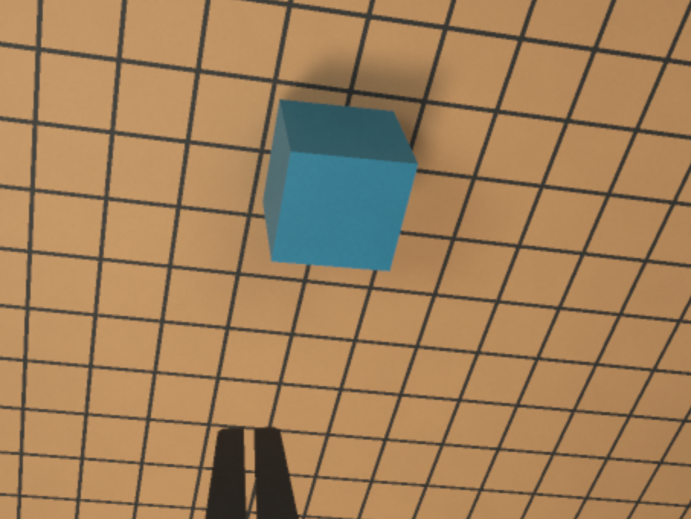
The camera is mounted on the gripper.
> For point 322,515 and point 314,342, how much farther from the camera is the first?
0.044 meters
> I want to know how far the cube @ 336,185 is from the camera.
0.222 meters
> how far away is point 569,3 from the camera in this shot
0.239 meters
